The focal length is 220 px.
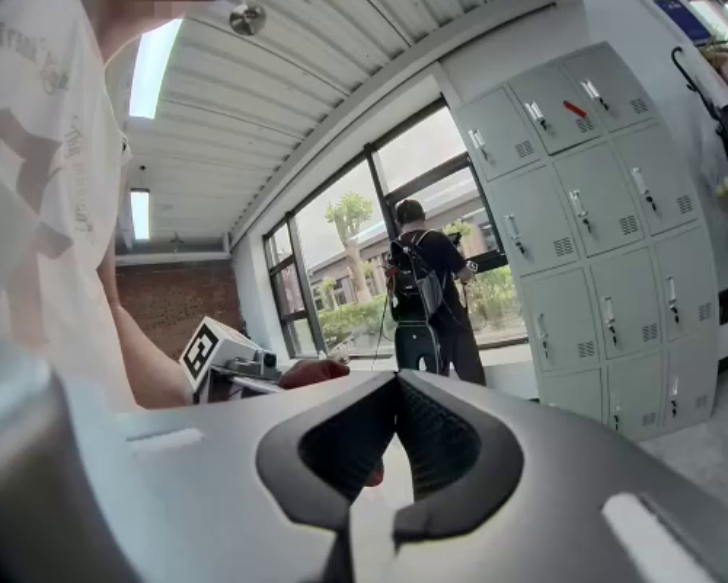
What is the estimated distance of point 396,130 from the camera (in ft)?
6.16

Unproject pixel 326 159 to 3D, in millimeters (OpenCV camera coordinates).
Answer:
(-458, -1471, 2239)

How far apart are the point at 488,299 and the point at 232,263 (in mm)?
4808

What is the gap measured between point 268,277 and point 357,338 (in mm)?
2224

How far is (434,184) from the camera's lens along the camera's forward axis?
5.783 feet

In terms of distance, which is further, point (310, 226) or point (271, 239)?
point (271, 239)

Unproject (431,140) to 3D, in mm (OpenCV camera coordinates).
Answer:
(602, -1404, 1700)

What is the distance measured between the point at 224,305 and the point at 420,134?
452.2 cm

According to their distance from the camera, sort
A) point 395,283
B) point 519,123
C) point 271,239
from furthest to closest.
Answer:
point 271,239 > point 395,283 > point 519,123

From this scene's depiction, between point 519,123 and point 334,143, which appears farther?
point 334,143

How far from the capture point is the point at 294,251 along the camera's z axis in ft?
10.96

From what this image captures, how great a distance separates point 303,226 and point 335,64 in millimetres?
2272

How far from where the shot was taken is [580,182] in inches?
20.69

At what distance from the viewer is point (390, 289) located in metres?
1.36

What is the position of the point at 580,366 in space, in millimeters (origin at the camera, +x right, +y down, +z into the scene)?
(862, 343, 638)

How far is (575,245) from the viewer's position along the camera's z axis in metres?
0.59

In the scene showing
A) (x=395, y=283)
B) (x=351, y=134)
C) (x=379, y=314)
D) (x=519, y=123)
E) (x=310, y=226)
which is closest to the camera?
(x=519, y=123)

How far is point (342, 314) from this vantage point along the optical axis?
290.1 centimetres

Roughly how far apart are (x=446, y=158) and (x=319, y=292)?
2.37 m

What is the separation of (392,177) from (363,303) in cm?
146.5

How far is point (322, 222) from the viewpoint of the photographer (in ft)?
9.68

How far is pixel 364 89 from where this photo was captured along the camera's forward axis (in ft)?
4.98

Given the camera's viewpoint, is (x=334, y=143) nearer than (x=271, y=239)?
Yes
